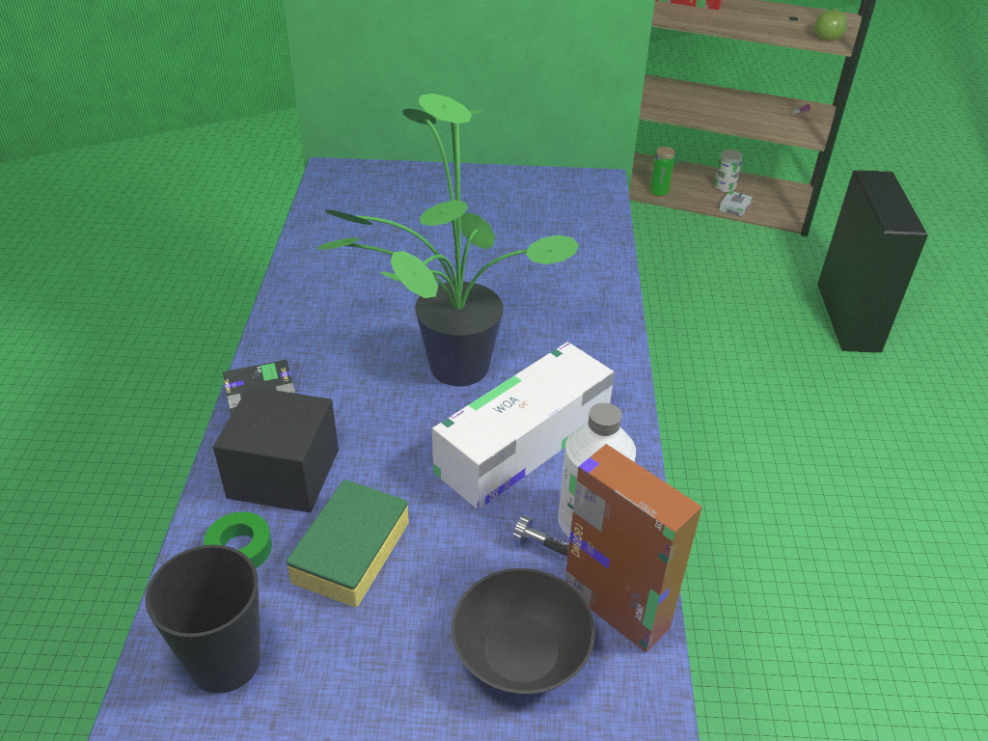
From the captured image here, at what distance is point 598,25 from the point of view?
134.1cm

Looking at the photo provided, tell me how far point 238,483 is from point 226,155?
7.470ft

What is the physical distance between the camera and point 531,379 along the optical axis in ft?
3.315

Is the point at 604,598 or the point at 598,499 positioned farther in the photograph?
the point at 604,598

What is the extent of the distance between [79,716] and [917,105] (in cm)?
324.9

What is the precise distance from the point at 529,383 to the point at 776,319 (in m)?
1.577

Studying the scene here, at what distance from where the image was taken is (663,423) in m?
2.122

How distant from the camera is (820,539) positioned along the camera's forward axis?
1881 millimetres

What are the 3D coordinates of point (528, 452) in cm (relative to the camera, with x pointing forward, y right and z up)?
(97.6, 3.6, -8.6)

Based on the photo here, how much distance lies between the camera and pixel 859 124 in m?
3.242

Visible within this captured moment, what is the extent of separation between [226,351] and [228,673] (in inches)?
62.30

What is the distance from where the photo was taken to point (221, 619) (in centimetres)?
83.6

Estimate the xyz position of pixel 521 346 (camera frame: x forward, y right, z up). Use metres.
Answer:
(1.159, 0.034, 0.029)

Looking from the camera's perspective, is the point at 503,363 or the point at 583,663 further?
the point at 503,363

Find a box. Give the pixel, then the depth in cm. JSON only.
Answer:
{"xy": [629, 545], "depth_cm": 77.9}

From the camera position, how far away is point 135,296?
95.67 inches

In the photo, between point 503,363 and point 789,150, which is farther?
point 789,150

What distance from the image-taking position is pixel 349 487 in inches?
36.83
